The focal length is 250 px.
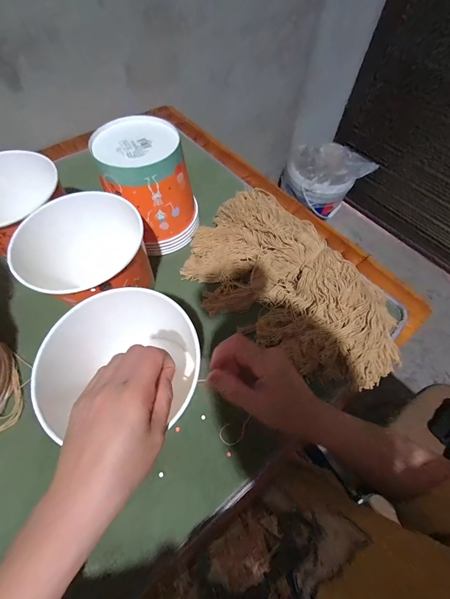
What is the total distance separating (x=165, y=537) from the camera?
296mm

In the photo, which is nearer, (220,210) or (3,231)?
(3,231)

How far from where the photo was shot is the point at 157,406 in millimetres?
211

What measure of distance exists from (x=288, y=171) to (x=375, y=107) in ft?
1.52

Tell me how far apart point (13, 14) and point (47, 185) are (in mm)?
411

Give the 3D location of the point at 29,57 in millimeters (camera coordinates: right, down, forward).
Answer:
(-424, -526, 550)

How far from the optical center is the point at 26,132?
1.988ft

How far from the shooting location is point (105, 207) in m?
0.35

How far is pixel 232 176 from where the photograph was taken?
1.940ft

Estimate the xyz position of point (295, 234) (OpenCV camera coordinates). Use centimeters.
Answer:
(11.5, -10.5, 41.2)

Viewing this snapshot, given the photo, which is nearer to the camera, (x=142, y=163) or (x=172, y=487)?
(x=172, y=487)

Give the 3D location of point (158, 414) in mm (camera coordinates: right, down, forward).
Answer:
(-55, 94, 208)

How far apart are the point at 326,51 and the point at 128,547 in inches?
61.45

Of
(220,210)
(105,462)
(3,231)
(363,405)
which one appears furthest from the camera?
(363,405)

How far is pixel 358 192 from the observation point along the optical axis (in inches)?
60.20

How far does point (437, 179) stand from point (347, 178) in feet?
1.27

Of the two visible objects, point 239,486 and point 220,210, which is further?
point 220,210

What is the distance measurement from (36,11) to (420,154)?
1355mm

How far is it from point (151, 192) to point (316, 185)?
0.95 meters

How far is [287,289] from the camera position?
423mm

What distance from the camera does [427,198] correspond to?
1202 mm

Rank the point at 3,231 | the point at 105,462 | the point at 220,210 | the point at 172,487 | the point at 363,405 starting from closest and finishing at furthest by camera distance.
the point at 105,462 → the point at 172,487 → the point at 3,231 → the point at 220,210 → the point at 363,405

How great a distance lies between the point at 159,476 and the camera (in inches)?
12.73
